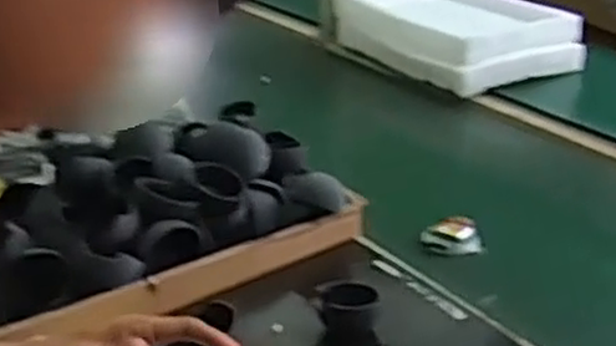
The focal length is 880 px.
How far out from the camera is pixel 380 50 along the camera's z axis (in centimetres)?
161.3

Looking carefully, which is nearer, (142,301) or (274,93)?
(142,301)

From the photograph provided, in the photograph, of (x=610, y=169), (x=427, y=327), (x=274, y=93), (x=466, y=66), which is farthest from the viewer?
(x=274, y=93)

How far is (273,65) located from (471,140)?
0.61 metres

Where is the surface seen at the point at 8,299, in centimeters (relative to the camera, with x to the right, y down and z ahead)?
(-26.1, 11.0, 82.7)

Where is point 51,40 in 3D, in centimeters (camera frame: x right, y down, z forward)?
(-12.7, -6.7, 45.9)

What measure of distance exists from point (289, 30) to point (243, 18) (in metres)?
0.11

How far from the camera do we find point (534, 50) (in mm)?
1502

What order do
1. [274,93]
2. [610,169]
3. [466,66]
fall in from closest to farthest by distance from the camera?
[610,169] → [466,66] → [274,93]

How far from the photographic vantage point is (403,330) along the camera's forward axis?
840 mm

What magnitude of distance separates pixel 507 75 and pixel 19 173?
2.548 ft

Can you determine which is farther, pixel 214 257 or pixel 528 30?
pixel 528 30

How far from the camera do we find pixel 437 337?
0.83 metres

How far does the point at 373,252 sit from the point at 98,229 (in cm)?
28.6

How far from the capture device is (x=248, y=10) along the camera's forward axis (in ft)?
6.09

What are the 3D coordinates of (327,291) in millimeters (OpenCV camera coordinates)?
(20, 110, 835)

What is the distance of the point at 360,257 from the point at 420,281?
0.322 feet

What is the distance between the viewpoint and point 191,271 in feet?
2.81

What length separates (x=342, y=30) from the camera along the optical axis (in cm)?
169.7

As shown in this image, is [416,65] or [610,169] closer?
[610,169]

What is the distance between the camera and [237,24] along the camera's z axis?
1888 mm

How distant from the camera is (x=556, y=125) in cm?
130.5

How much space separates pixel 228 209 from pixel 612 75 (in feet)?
2.99
